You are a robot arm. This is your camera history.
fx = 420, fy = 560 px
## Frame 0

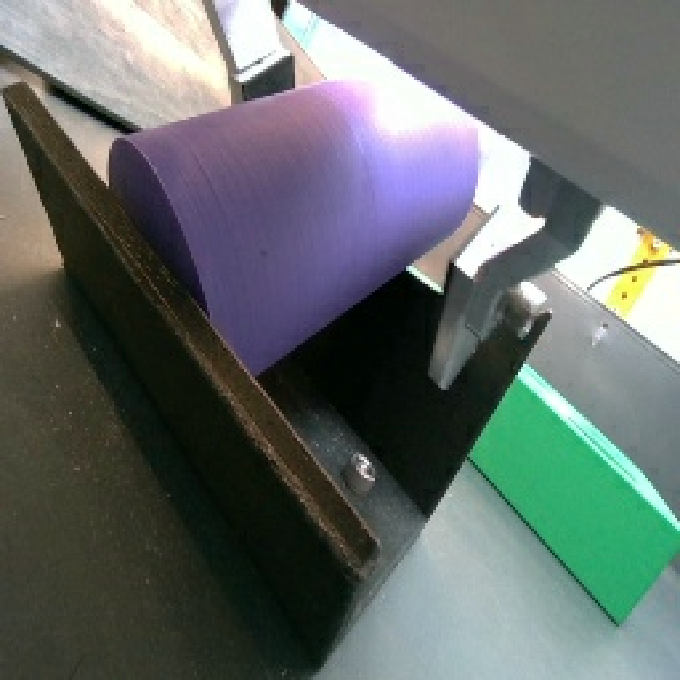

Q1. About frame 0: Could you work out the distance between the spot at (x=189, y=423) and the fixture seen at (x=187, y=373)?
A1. About 0.015 m.

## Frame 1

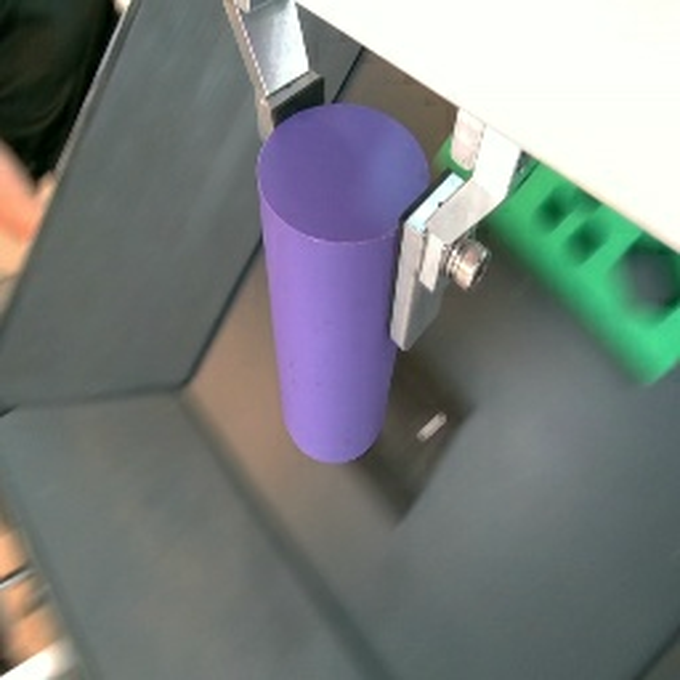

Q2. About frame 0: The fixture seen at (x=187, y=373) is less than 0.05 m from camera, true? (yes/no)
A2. No.

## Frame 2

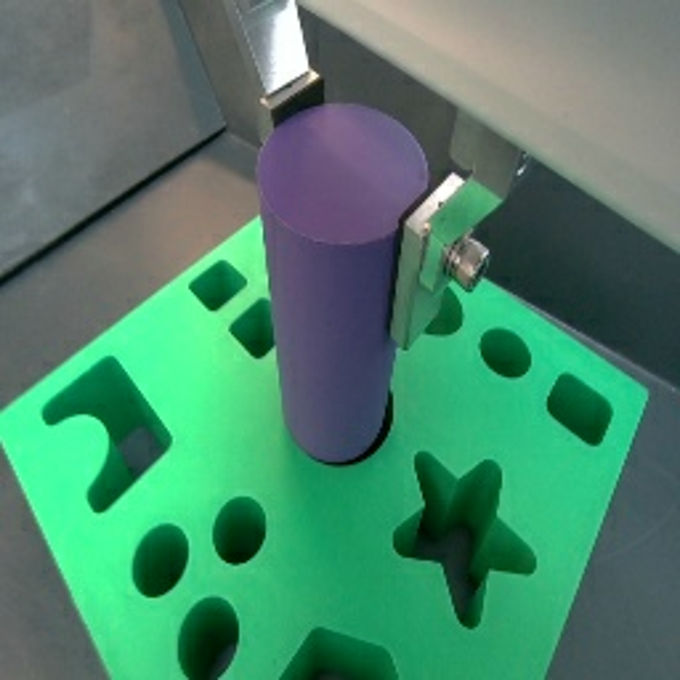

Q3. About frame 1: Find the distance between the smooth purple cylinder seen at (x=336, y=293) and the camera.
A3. About 0.118 m.

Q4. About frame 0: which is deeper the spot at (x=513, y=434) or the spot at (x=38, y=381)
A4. The spot at (x=513, y=434).

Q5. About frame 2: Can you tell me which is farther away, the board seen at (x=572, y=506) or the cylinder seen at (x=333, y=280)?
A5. The board.

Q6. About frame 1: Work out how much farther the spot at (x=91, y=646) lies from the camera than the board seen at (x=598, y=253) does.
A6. About 0.074 m.

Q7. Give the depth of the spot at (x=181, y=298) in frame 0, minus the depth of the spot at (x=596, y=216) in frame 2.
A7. -0.189 m.

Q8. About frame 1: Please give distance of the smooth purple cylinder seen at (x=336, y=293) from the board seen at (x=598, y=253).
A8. About 0.307 m.

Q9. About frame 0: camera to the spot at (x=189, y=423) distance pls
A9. About 0.089 m.

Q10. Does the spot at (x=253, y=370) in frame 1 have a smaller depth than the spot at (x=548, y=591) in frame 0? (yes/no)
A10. No.

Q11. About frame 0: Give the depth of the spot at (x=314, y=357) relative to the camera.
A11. About 0.172 m.

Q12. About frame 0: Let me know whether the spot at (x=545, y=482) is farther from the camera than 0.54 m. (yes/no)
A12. No.

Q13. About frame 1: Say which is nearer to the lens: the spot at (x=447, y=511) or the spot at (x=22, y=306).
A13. The spot at (x=447, y=511).

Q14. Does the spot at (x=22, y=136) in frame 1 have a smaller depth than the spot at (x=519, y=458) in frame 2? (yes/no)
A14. No.

